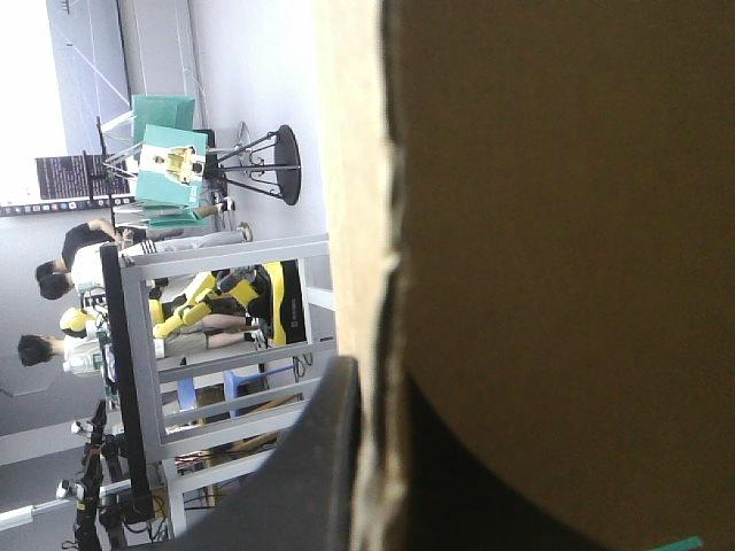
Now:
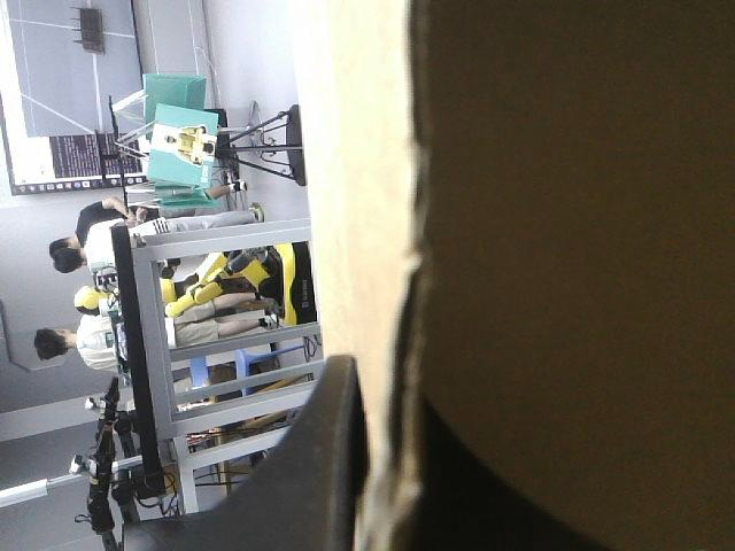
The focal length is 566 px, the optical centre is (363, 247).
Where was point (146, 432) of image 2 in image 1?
[134, 454]
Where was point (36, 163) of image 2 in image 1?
[22, 185]
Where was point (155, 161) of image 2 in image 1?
[143, 181]
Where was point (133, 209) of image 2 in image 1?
[121, 230]
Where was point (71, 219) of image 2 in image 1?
[57, 241]
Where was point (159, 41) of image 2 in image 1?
[147, 63]
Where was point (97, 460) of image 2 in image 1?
[84, 485]
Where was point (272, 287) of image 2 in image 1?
[261, 307]
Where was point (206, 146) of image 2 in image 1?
[194, 166]
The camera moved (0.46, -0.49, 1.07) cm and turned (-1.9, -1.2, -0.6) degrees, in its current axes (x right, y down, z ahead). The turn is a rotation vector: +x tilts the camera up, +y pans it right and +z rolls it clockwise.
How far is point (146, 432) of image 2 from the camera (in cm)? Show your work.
Same point in image 1: (134, 454)
Lens distortion: small
Without the rotation = (134, 454) rotated by (1.9, 1.2, 0.6) degrees = (148, 429)
Disparity in y = 429 - 432 = -3 px, too small to triangulate
Depth ~ 212.8 cm
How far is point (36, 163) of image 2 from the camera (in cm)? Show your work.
Same point in image 1: (22, 185)
Lens distortion: small
Without the rotation = (22, 185) rotated by (1.9, 1.2, 0.6) degrees = (37, 163)
Disparity in x = 37 - 36 = 1 px, too small to triangulate
Depth ~ 492.1 cm
